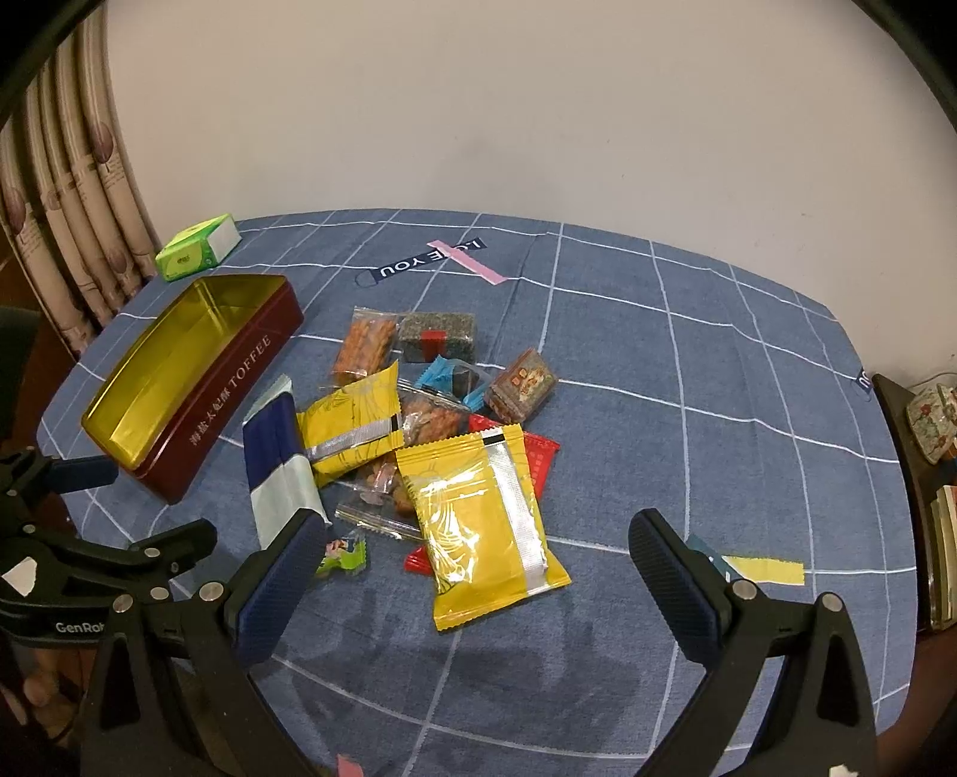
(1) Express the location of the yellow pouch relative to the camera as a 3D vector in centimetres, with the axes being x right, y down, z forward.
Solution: (0.1, 5.8, 18.2)
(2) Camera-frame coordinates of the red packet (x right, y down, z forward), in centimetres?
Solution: (4.0, 3.4, 23.1)
